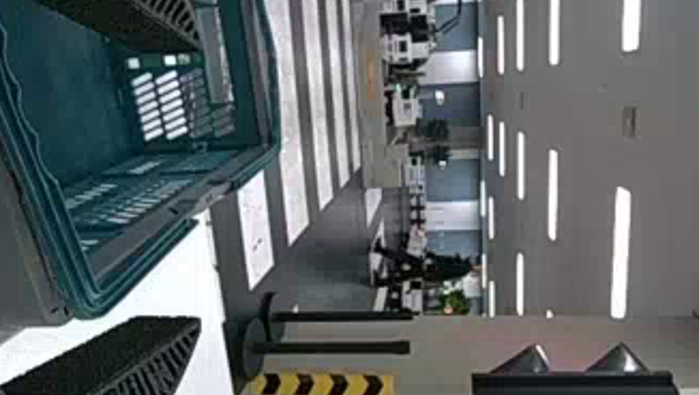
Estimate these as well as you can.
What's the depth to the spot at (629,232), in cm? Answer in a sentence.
As far as I can tell, the spot at (629,232) is 383 centimetres from the camera.
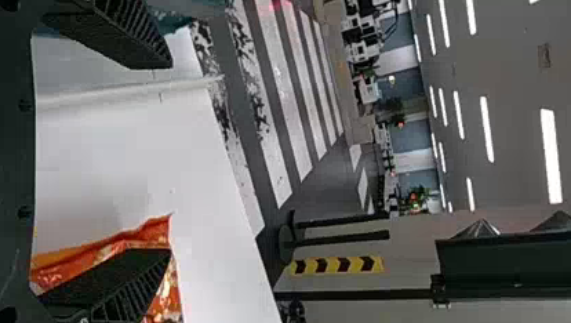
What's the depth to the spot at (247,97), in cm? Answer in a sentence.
As far as I can tell, the spot at (247,97) is 246 centimetres from the camera.
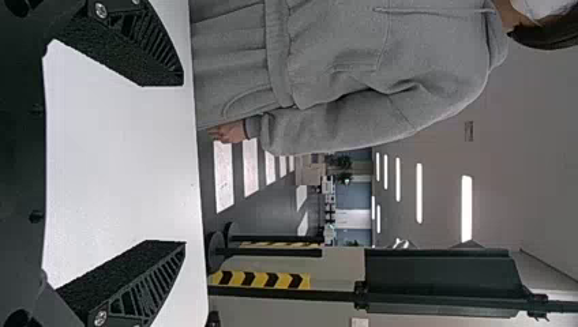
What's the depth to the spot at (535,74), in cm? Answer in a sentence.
As far as I can tell, the spot at (535,74) is 253 centimetres from the camera.
